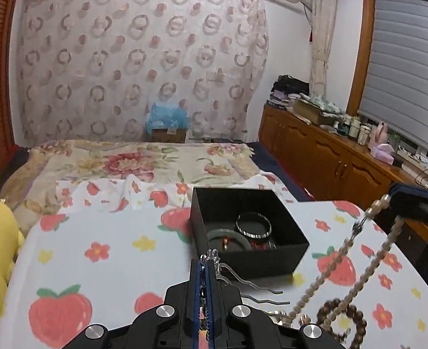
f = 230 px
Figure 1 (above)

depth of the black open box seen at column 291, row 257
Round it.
25 centimetres
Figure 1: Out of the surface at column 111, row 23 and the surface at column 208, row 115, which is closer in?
The surface at column 111, row 23
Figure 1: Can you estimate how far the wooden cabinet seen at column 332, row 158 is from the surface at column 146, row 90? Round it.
162 centimetres
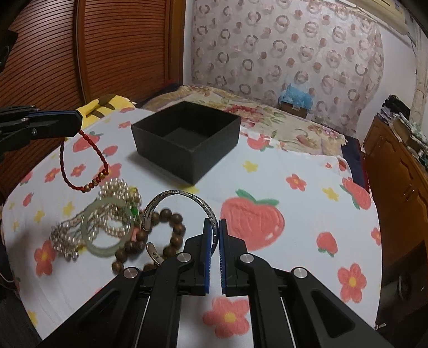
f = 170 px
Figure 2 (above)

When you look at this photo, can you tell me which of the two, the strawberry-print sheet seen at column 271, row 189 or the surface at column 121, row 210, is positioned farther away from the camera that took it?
The strawberry-print sheet seen at column 271, row 189
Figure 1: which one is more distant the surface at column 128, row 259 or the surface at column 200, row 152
The surface at column 200, row 152
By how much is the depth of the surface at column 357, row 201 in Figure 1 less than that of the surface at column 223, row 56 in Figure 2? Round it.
45 centimetres
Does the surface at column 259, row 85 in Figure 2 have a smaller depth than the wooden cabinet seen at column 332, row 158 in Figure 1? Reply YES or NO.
NO
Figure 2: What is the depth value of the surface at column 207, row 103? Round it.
119 centimetres
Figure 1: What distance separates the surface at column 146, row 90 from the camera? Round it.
187 centimetres
